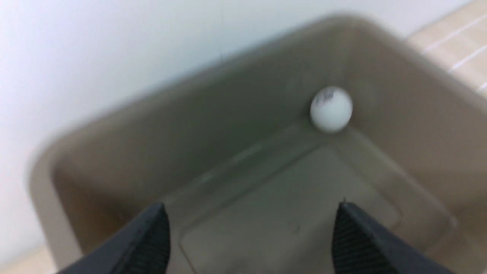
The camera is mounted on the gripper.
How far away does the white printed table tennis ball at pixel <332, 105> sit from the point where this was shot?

Approximately 339 millimeters.

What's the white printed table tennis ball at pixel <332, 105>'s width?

Approximately 40 millimeters.

